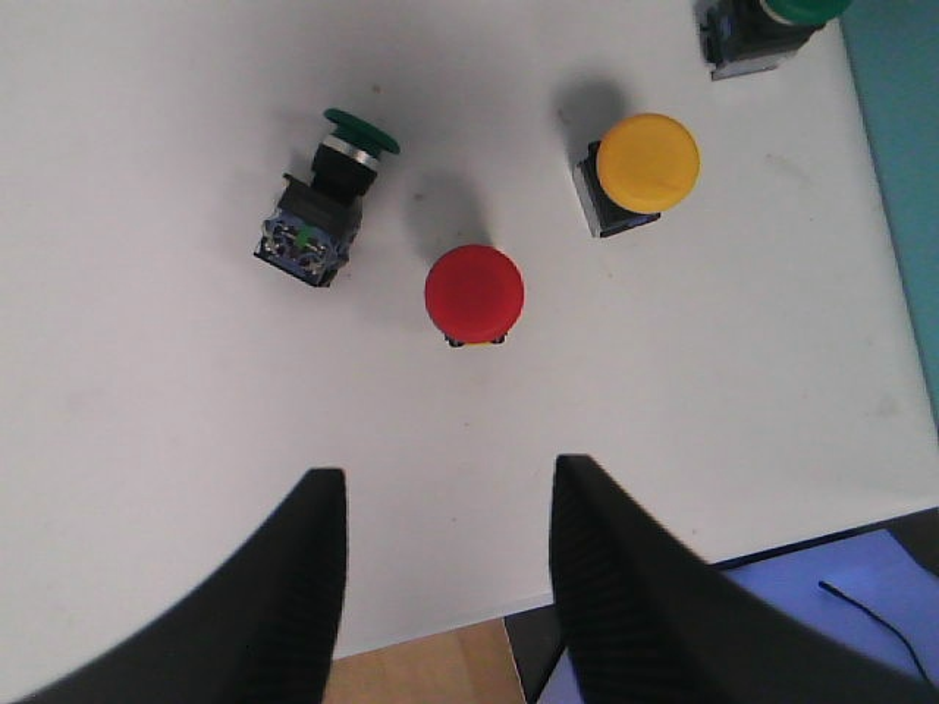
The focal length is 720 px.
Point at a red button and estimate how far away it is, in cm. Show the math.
Position in the image: (474, 292)
Edges: (426, 294), (523, 294)
Apparent span = 523 - 426 = 97 px
Physical span: about 3.6 cm
Distance = focal length * physical span / apparent span = 720 * 3.6 / 97 = 26.7 cm
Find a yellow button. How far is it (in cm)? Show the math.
Position in the image: (647, 157)
Edges: (597, 163), (699, 163)
Apparent span = 699 - 597 = 102 px
Physical span: about 3.7 cm
Distance = focal length * physical span / apparent span = 720 * 3.7 / 102 = 26.1 cm
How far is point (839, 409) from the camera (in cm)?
34.4
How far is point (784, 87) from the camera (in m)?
0.347
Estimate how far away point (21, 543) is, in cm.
34.4
